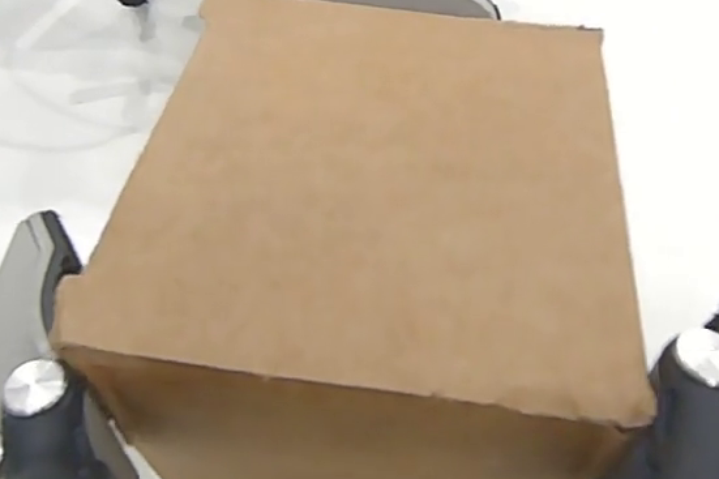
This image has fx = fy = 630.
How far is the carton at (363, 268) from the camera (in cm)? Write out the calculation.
Actual size ≈ 7.8 cm
Opposite edges: (99, 238), (637, 300)
Apparent size = √((637 − 99)² + (300 − 238)²) = 542 px
Depth = focal length × actual size ÷ apparent size = 630 × 7.8 ÷ 542 = 9.1 cm
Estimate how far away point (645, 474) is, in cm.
6.7
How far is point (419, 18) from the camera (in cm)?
12.5
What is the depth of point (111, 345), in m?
0.081
